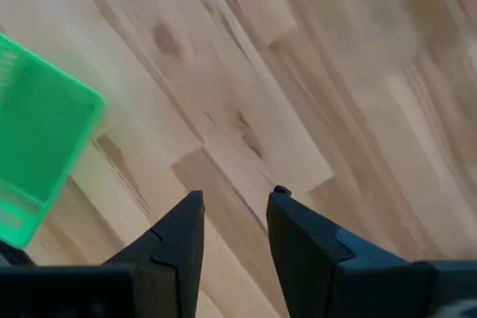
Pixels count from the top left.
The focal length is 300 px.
the green basket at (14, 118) left-right offset from the jaws - Left 197 millimetres
